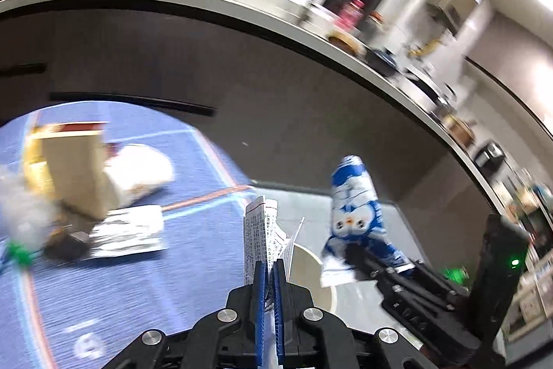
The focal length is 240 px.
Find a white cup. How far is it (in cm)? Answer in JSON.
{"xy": [142, 171], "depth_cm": 25.0}
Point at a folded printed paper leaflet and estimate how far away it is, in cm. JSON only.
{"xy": [263, 228], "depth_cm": 13.3}
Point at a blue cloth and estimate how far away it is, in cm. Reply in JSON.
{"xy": [126, 301], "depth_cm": 19.7}
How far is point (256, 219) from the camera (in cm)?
13.9
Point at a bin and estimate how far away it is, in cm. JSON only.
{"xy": [308, 268], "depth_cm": 49.5}
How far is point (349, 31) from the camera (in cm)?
117.3
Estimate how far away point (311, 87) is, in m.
0.83
